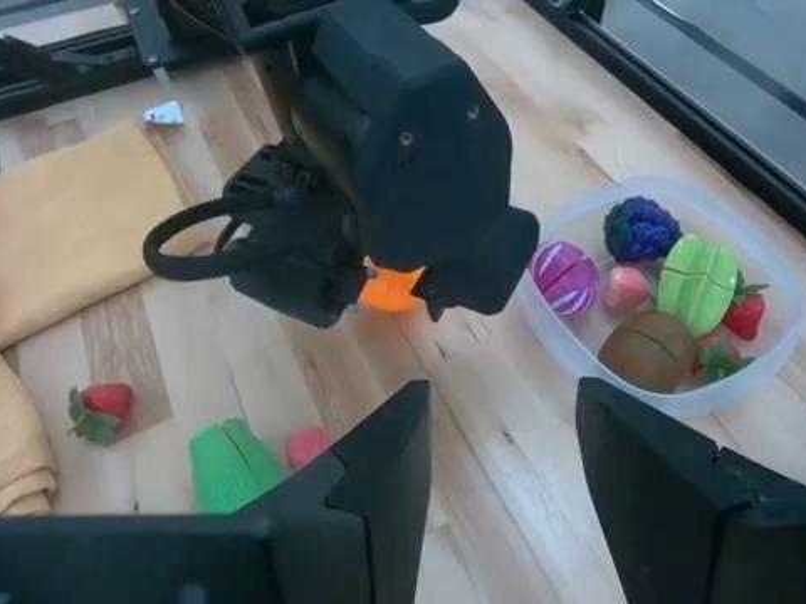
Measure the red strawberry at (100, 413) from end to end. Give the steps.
Physical size ~ 3.8 cm
Endpoints: (100, 385), (100, 443)
Apparent size = 443 - 385 = 58 px
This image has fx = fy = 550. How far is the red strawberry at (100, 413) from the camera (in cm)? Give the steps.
Distance from the camera = focal length * physical size / apparent size = 550 * 3.8 / 58 = 36.0 cm
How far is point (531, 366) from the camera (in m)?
0.381
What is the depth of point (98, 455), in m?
0.350
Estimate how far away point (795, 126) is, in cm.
183.4
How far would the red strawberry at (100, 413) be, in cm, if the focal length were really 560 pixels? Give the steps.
Distance from the camera = focal length * physical size / apparent size = 560 * 3.8 / 58 = 36.7 cm
